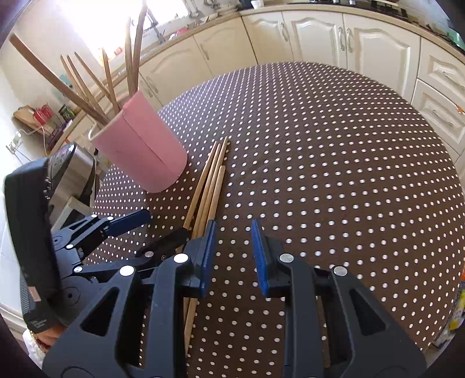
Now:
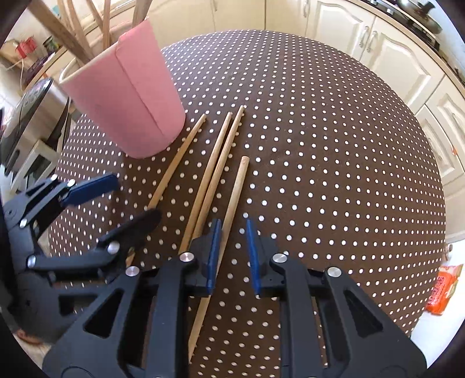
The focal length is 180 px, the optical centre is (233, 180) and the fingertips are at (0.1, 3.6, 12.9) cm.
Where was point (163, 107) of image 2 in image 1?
[165, 150]
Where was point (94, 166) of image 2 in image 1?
[123, 205]
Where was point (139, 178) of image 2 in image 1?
[157, 206]
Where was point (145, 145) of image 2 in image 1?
[158, 181]
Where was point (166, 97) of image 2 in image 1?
[166, 142]
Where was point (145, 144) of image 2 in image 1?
[158, 181]
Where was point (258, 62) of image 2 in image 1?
[238, 98]
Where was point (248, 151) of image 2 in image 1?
[235, 169]
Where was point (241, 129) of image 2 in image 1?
[228, 154]
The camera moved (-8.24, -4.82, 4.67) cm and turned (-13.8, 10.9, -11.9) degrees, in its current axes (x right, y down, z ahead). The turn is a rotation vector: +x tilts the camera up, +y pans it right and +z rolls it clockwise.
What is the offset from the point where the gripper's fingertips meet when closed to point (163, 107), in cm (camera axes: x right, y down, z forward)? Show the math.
Same point in image 1: (165, 150)
Lens distortion: too large to triangulate
Depth by eye ≈ 12.4 cm
Right of the camera ≈ -5.5 cm
Down from the camera ≈ -5.6 cm
Offset = (right, down, depth) − fingertips = (-5.5, -5.6, 12.4) − (0.1, 3.6, 12.9) = (-5.6, -9.2, -0.5) cm
Is that point where the fingertips would close? no
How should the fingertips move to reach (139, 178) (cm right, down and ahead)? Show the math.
Same point in image 1: (157, 206)
Lens distortion: too large to triangulate
Depth by eye ≈ 14.1 cm
Right of the camera ≈ -8.2 cm
Down from the camera ≈ -0.2 cm
Offset = (right, down, depth) − fingertips = (-8.2, -0.2, 14.1) − (0.1, 3.6, 12.9) = (-8.3, -3.8, 1.2) cm
Is that point where the fingertips would close? no
